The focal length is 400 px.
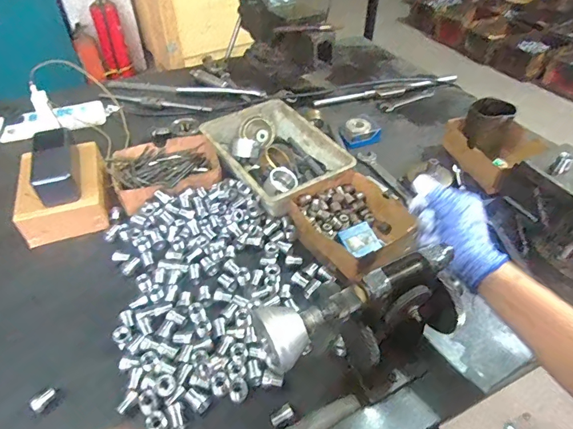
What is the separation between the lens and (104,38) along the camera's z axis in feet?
6.931

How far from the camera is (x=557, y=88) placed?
2.270m

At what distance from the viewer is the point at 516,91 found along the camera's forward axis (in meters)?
2.509

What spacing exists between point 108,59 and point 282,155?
1.880 metres

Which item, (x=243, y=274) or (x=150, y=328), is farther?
(x=243, y=274)

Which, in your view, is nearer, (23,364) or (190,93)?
(23,364)

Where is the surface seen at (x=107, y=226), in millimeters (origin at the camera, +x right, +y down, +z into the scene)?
(-282, 18, 633)

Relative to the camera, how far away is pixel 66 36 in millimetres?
2019

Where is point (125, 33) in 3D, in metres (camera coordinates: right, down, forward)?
(-0.887, -0.997, 2.222)

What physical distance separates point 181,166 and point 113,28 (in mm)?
1836

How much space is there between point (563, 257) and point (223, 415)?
49.9cm

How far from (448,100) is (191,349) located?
2.620 feet

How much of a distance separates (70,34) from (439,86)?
192.2 cm

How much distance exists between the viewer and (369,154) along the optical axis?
2.549 ft

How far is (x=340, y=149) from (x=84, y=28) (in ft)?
6.488

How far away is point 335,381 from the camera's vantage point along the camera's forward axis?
0.462 m

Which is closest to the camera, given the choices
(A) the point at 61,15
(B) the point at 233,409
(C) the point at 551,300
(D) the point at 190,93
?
(C) the point at 551,300

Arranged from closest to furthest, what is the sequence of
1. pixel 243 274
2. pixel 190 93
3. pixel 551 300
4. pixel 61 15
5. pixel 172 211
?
pixel 551 300
pixel 243 274
pixel 172 211
pixel 190 93
pixel 61 15

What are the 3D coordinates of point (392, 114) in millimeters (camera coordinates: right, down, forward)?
(238, -224, 899)

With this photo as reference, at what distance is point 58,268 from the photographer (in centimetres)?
57.4

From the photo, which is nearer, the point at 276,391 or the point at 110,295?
the point at 276,391

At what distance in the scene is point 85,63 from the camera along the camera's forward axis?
6.960ft

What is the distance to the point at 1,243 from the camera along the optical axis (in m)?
0.600
